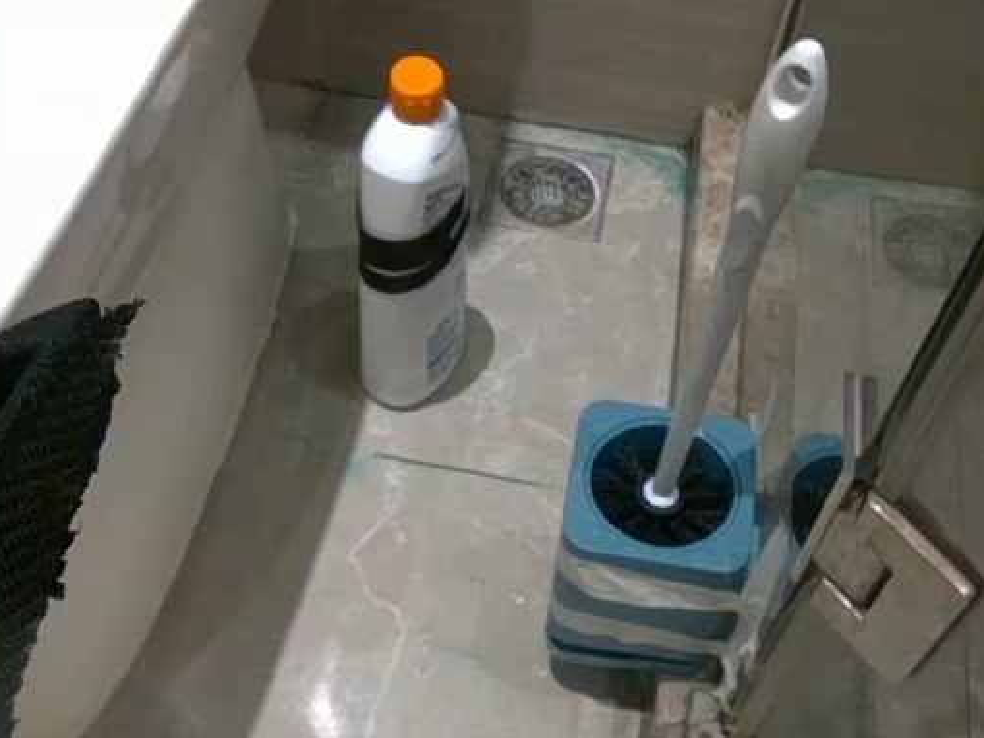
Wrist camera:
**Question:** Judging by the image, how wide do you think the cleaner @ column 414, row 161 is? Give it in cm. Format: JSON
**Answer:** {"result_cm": 7.1}

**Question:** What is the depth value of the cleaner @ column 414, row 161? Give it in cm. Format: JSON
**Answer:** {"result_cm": 72.0}

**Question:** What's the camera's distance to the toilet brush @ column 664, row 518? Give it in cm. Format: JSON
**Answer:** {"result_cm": 66.8}

